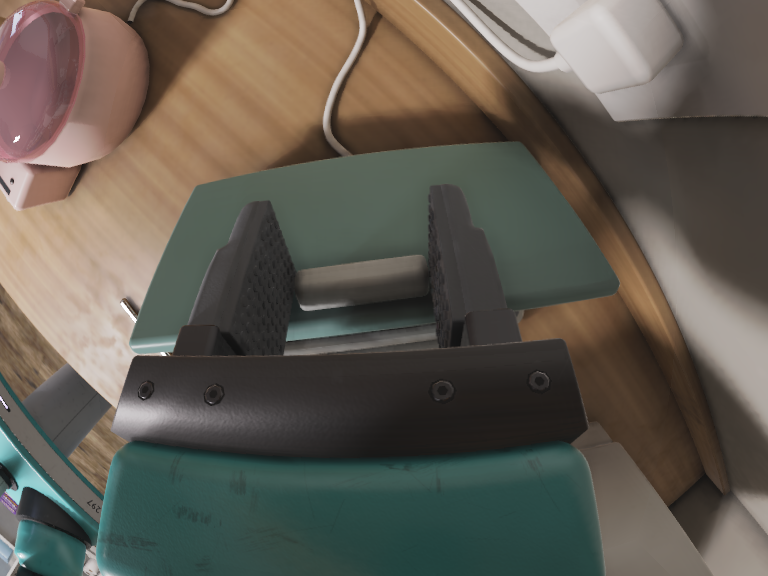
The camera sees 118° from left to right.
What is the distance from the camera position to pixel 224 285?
0.301 ft

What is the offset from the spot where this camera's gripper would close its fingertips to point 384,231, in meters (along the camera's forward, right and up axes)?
(0.038, 0.010, 0.007)

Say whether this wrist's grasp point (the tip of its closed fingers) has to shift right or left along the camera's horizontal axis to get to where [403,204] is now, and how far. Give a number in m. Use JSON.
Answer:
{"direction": "right", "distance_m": 0.020}

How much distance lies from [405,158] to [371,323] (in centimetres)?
11.6

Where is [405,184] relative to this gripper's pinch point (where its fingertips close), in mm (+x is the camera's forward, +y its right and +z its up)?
(62, 21, 36)

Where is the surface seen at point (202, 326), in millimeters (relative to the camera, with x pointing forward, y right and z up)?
(82, -44, -9)

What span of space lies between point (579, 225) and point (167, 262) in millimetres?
206

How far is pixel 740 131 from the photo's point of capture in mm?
82

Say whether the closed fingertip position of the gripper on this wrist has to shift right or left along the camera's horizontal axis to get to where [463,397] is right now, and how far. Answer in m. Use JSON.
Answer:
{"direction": "right", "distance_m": 0.024}

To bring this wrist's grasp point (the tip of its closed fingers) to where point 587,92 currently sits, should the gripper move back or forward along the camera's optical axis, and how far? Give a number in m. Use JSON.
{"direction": "forward", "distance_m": 0.028}

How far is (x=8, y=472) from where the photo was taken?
0.41m

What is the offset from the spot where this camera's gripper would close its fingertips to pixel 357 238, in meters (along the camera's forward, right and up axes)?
(0.036, -0.002, 0.003)

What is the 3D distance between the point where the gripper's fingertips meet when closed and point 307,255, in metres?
0.04

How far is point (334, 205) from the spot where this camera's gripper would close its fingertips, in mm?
61

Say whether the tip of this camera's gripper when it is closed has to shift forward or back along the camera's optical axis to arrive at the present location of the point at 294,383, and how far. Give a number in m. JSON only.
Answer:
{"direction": "back", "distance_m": 0.064}

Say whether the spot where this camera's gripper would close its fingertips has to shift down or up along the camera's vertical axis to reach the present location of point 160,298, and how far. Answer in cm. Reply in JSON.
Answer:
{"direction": "down", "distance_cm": 2.4}

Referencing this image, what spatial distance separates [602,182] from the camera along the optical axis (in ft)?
0.74

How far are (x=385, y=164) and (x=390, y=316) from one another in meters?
0.11

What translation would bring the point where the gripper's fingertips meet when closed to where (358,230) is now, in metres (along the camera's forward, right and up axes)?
(0.040, -0.002, 0.007)

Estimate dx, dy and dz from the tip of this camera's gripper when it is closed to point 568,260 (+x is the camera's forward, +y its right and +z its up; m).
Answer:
(0.017, 0.089, -0.007)
